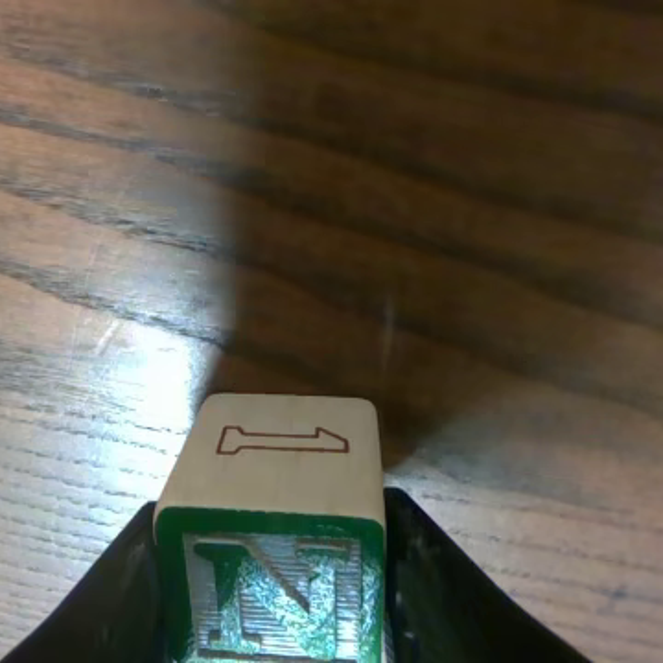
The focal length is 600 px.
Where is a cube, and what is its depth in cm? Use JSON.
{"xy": [271, 503], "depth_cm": 7.9}
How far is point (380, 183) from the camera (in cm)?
8.8
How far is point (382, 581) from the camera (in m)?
0.079
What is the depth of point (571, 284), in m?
0.089
